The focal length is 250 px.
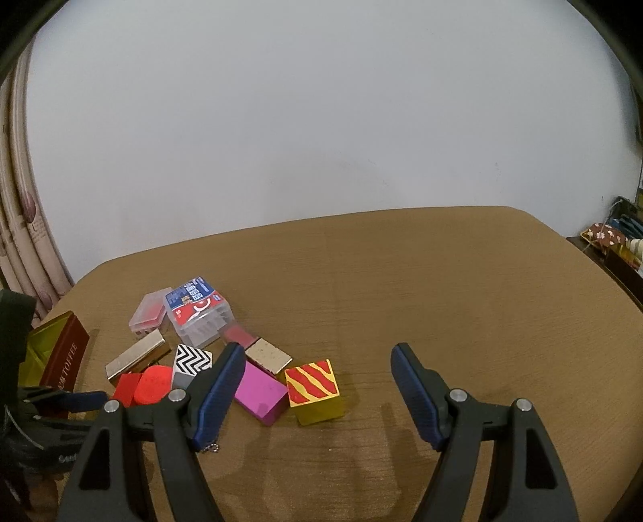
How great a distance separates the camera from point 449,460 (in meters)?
0.04

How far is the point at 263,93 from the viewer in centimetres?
34.7

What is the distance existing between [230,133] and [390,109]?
0.987ft

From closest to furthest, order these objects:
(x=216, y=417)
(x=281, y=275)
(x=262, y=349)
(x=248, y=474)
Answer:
(x=216, y=417), (x=248, y=474), (x=262, y=349), (x=281, y=275)

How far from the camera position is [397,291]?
0.884 feet

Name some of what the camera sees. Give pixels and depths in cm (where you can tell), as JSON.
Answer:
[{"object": "black-and-white block", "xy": [193, 361]}, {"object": "striped yellow cube", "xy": [316, 390], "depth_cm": 14.7}]

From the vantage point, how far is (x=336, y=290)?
0.954ft

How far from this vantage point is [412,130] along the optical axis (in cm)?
38.4

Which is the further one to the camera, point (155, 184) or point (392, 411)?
point (155, 184)

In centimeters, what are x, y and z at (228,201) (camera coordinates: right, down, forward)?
(-18.3, -15.5, 45.9)

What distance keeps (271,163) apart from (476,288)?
0.40m

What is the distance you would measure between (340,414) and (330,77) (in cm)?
49.4

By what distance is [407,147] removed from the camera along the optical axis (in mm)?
402

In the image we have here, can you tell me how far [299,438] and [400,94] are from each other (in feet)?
1.73

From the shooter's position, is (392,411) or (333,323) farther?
(333,323)

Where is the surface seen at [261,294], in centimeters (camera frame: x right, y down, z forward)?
(-7.3, 2.0, 30.7)

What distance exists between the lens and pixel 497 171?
1.347 feet

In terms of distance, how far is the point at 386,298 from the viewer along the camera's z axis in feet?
0.86
